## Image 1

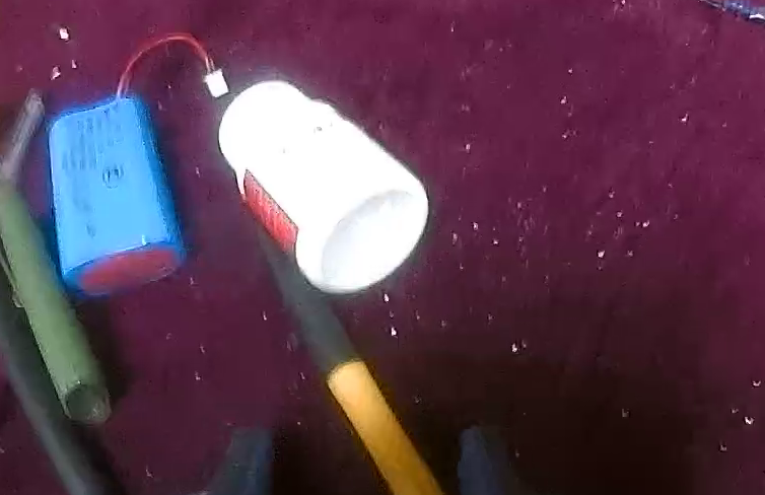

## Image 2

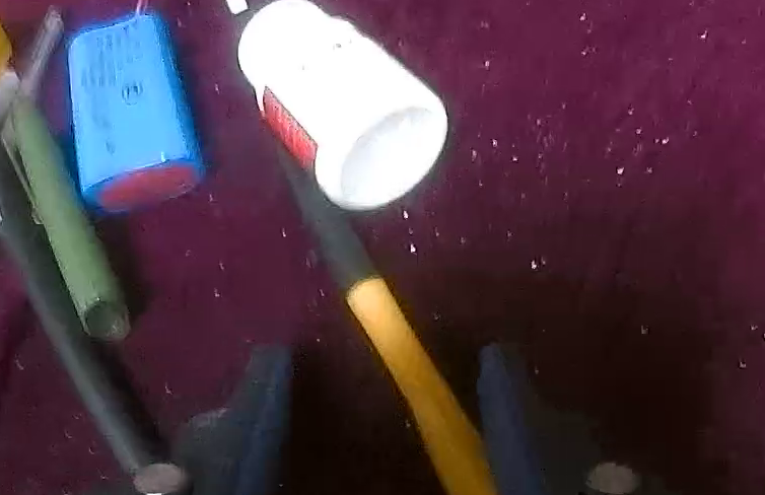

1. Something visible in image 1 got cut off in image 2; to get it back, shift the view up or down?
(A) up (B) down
A
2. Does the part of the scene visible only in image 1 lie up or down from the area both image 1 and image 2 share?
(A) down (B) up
B
